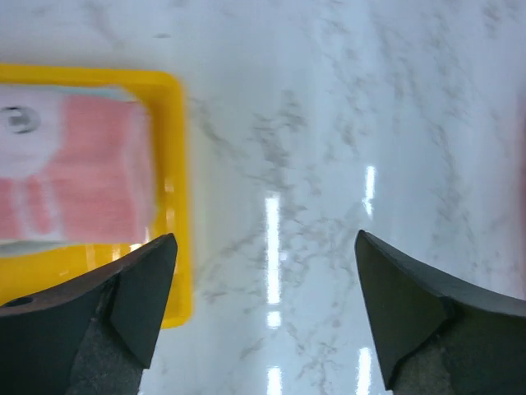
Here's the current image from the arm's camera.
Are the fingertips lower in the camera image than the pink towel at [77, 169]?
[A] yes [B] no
A
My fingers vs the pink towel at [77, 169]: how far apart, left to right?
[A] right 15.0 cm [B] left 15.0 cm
B
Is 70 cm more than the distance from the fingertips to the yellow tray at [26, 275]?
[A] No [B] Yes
B
